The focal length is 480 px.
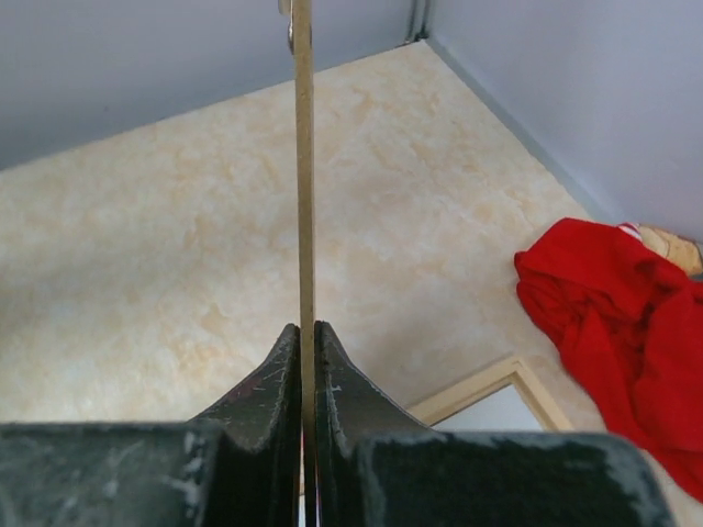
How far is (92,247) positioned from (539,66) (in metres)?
0.599

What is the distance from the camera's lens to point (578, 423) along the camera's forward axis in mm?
461

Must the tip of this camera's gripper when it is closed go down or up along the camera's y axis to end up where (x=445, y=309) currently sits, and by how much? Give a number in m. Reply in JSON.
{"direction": "down", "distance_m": 0.028}

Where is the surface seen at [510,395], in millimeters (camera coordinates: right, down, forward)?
(153, 128, 467)

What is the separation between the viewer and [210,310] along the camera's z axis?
0.503m

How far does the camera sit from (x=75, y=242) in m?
0.538

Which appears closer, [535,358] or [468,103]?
[535,358]

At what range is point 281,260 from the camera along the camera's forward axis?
1.768ft

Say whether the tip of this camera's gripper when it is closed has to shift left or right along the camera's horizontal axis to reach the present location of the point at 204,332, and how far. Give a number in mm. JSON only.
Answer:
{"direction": "left", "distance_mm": 141}

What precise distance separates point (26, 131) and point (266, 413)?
28.72 inches

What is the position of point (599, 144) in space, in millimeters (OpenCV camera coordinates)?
(298, -144, 590)

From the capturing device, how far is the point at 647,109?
20.57 inches

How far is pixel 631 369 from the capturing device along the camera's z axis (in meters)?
0.453

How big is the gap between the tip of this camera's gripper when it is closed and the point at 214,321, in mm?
374

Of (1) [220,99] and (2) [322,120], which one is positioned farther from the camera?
(1) [220,99]

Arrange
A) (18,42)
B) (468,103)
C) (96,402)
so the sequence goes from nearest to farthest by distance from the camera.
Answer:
1. (96,402)
2. (18,42)
3. (468,103)

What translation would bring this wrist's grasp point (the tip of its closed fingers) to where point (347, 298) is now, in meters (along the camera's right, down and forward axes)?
(0.008, 0.016, 0.370)

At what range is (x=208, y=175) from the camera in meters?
0.600

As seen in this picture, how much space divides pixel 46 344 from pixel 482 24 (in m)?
0.689

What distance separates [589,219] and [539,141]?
134 millimetres

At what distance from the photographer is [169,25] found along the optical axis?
0.611 meters

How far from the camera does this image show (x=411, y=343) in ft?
1.624

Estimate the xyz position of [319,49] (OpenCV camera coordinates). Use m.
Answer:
(-0.052, -0.335, 0.743)

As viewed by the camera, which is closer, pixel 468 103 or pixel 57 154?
pixel 57 154

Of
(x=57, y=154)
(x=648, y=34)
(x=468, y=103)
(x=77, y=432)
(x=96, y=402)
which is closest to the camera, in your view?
(x=77, y=432)

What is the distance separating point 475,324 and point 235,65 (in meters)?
0.510

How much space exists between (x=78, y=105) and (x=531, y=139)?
62.4 cm
